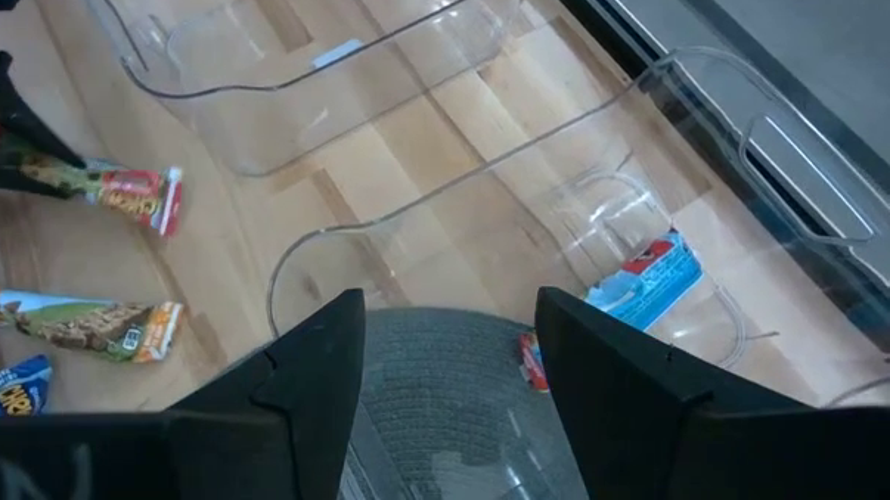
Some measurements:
forward gap from the fingertips along the approach axis to the blue bar located at [654, 278] (mm): 153
side offset from the jaws to the blue bar located at [654, 278] (mm; count left as positive): -127
